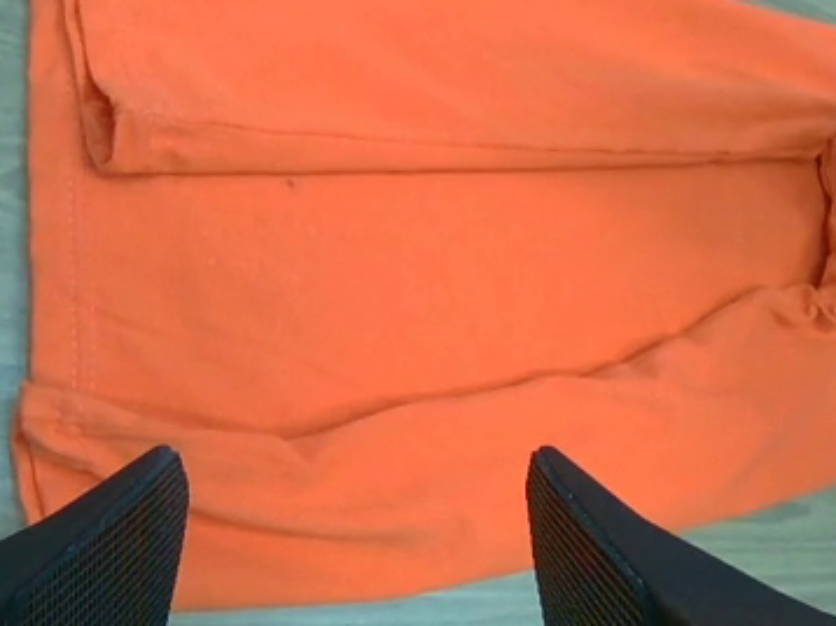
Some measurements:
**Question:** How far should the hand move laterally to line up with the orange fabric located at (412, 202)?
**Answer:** 1.5 cm right

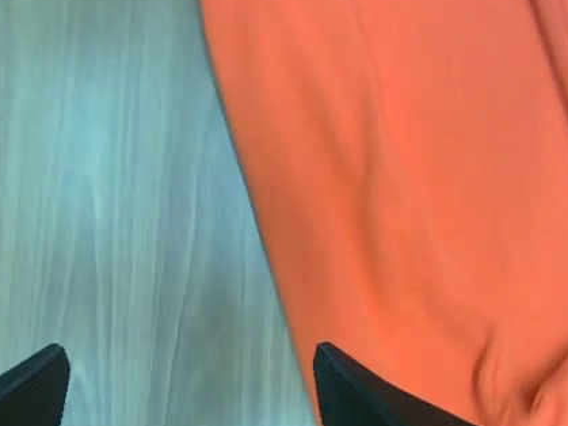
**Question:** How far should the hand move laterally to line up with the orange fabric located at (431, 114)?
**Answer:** 10.9 cm right

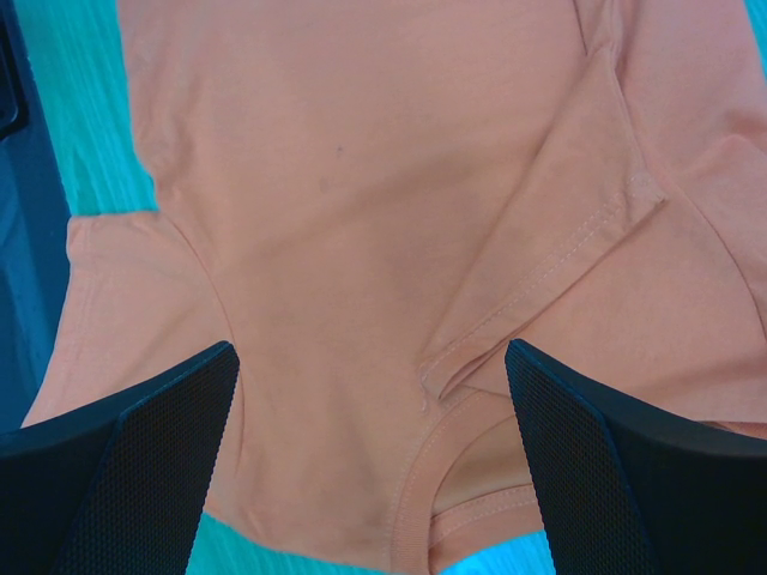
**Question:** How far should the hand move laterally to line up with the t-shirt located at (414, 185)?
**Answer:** 2.1 cm right

